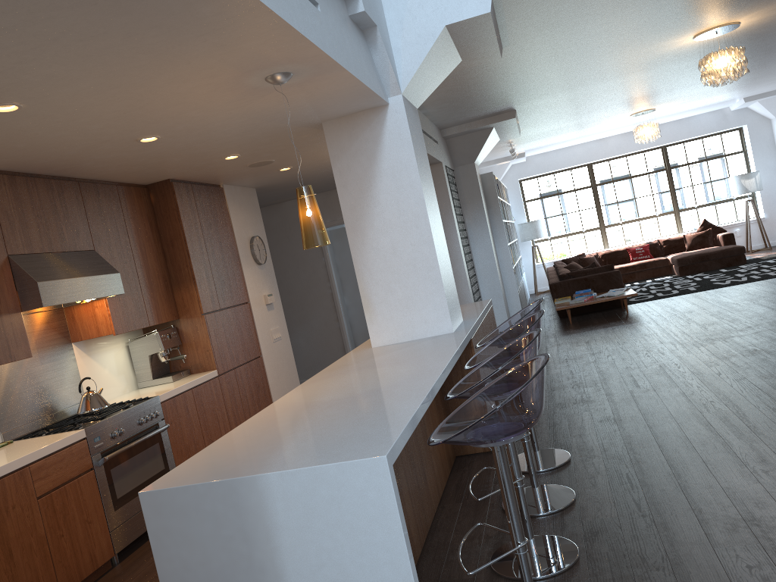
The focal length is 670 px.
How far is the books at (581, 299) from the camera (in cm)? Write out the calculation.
Endpoints: (570, 301), (594, 298)
True span ≈ 35.2 cm
Apparent span = sqrt((594 - 570)^2 + (301 - 298)^2) = 24 px
Depth = focal length * true span / apparent span = 670 * 35.2 / 24 = 982.7 cm
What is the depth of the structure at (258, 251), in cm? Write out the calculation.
Endpoints: (255, 235), (262, 264)
True span ≈ 30.8 cm
Apparent span = sqrt((262 - 255)^2 + (264 - 235)^2) = 30 px
Depth = focal length * true span / apparent span = 670 * 30.8 / 30 = 687.9 cm
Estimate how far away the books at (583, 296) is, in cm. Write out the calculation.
Endpoints: (573, 299), (595, 292)
True span ≈ 33.4 cm
Apparent span = sqrt((595 - 573)^2 + (299 - 292)^2) = 23 px
Depth = focal length * true span / apparent span = 670 * 33.4 / 23 = 973.0 cm
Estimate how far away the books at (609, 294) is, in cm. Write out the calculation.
Endpoints: (596, 296), (625, 292)
True span ≈ 41.7 cm
Apparent span = sqrt((625 - 596)^2 + (296 - 292)^2) = 29 px
Depth = focal length * true span / apparent span = 670 * 41.7 / 29 = 963.4 cm
